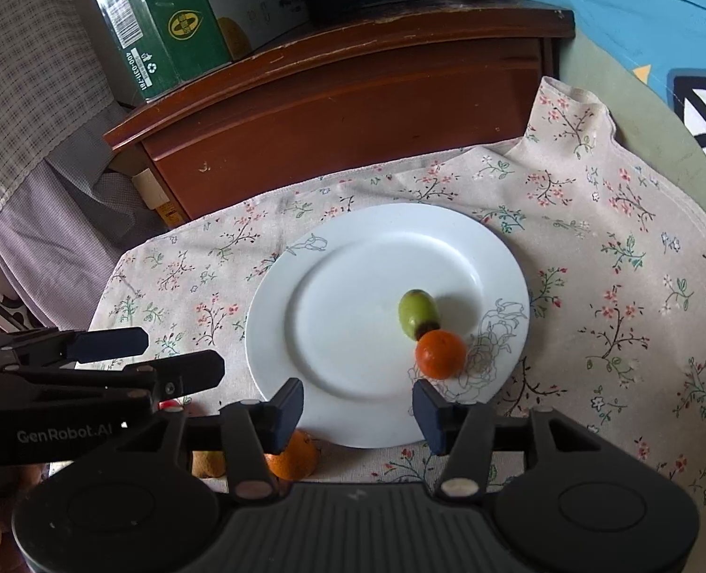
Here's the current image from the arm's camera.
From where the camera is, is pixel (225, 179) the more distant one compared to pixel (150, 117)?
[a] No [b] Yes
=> b
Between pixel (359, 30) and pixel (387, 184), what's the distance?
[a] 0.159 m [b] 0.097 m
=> a
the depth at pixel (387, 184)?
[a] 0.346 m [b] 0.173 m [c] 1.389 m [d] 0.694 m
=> a
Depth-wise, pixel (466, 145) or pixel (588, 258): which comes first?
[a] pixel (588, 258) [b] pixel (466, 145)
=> a
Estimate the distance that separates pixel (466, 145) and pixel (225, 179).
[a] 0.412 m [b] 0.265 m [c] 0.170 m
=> b
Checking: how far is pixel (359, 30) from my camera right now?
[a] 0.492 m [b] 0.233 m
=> b
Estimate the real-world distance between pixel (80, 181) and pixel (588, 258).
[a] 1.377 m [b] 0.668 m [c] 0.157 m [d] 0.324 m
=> b
